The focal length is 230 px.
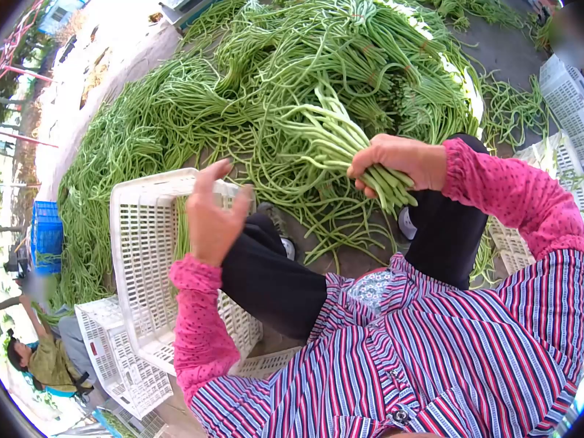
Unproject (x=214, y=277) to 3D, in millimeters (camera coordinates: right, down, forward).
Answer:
(-100, 75, 270)

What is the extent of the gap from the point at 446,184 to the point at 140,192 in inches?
32.49

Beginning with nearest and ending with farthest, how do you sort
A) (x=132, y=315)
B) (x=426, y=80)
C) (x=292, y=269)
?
(x=292, y=269) < (x=426, y=80) < (x=132, y=315)

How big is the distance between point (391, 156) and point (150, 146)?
890 mm

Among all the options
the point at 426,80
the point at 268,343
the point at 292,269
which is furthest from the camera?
the point at 268,343

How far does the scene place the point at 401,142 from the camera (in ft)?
0.726

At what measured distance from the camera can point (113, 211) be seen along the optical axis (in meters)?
0.549

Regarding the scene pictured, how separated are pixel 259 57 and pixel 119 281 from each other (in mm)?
938

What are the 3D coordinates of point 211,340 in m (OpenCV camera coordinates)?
(-0.125, 0.187, 0.295)

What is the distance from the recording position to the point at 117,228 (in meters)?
0.561

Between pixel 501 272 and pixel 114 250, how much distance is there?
4.898 ft

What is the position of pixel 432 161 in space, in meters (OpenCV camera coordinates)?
(0.153, -0.063, 0.205)

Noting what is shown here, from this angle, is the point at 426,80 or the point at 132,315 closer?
the point at 426,80

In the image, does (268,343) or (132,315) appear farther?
(268,343)

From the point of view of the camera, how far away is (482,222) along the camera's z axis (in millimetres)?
279

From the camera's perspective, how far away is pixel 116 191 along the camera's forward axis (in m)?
0.538

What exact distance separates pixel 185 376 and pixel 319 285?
0.954 feet

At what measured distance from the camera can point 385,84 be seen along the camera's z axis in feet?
1.544

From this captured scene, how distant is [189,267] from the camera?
0.846 ft

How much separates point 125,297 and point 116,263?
117mm

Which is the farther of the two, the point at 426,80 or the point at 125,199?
the point at 125,199

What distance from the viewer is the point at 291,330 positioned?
0.385m

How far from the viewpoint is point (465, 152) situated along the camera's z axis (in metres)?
0.179
